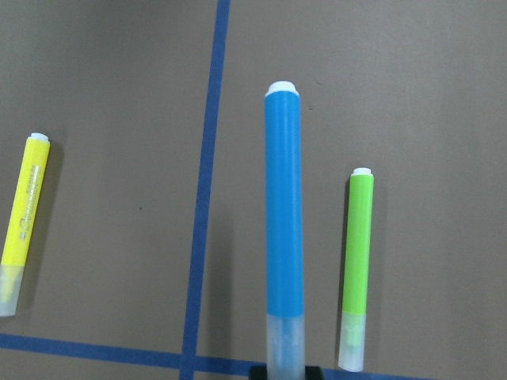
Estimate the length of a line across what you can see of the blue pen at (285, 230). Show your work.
Actual span: about 1.4 cm
Opposite edges: (266, 230), (302, 230)
Span in the image = 302 - 266 = 36 px
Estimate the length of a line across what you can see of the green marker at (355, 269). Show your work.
Actual span: about 1.5 cm
Opposite edges: (344, 269), (367, 270)
Span in the image = sqrt((367 - 344)^2 + (270 - 269)^2) = 23 px
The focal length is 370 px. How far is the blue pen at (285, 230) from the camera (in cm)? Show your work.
Depth = focal length * actual span / span in the image = 370 * 1.4 / 36 = 14.4 cm
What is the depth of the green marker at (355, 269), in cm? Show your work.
Depth = focal length * actual span / span in the image = 370 * 1.5 / 23 = 24.1 cm
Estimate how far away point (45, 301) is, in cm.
26.3
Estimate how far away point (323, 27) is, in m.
0.28
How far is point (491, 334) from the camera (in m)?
0.24
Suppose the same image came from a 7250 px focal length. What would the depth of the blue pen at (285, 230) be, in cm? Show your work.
Depth = focal length * actual span / span in the image = 7250 * 1.4 / 36 = 281.9 cm
